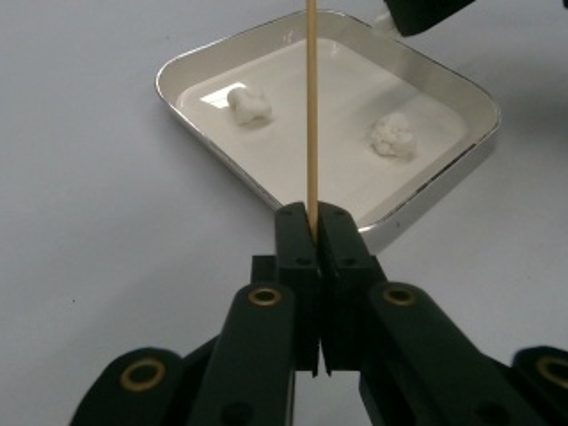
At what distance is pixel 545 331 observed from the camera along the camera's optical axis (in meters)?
0.16

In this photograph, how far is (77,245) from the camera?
16.0 cm

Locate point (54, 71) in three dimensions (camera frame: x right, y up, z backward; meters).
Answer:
(-0.142, 0.087, -0.231)

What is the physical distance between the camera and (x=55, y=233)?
16.3 centimetres

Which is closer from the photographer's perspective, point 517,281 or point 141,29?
point 517,281

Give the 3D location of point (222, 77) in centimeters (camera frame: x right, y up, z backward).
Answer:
(-3.8, 8.4, -23.8)

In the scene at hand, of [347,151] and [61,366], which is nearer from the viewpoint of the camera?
[61,366]

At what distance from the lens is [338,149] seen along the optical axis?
0.21 meters

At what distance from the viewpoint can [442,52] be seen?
0.28 meters

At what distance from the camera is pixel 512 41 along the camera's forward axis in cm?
30.3

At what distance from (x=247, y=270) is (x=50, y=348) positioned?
3.05 inches

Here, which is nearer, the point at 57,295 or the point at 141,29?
the point at 57,295

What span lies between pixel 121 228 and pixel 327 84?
5.96 inches

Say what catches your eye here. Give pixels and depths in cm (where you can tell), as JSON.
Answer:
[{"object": "thin wooden skewer", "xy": [311, 107]}, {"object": "shallow white tray", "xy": [355, 178], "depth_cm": 19.6}]

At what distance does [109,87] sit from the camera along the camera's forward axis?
22.6 cm

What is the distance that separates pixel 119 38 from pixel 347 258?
0.838ft

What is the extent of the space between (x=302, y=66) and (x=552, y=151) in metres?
0.16

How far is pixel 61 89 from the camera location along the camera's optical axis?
222 millimetres
